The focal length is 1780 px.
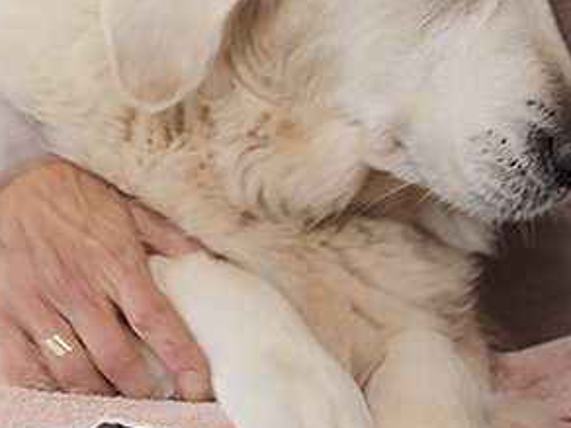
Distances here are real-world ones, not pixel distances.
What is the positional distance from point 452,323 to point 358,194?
0.14 m

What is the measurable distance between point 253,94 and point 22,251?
0.21m

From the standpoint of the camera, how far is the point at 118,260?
51.5 inches

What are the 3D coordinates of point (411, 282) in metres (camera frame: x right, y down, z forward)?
(0.10, 0.06, 1.43)

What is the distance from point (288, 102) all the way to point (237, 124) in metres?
0.04

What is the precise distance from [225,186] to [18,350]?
0.20 meters

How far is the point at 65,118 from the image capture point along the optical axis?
1.38 metres

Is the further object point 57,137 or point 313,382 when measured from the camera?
point 57,137

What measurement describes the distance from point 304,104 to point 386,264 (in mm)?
154

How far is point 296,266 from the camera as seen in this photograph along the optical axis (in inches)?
54.8

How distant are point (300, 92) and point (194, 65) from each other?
12cm

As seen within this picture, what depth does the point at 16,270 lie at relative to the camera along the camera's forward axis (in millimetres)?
1352

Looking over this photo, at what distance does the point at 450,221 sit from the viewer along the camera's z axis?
148 centimetres

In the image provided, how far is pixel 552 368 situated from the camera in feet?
5.04

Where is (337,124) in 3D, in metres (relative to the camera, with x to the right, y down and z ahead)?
(0.04, -0.07, 1.37)

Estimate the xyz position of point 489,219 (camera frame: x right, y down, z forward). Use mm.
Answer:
(160, 5, 1399)

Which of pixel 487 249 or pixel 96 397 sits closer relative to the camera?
pixel 96 397

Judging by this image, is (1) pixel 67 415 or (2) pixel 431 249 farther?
(2) pixel 431 249

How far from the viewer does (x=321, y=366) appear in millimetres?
1182

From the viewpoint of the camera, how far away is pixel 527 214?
1.34 m

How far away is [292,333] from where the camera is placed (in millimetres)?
1218
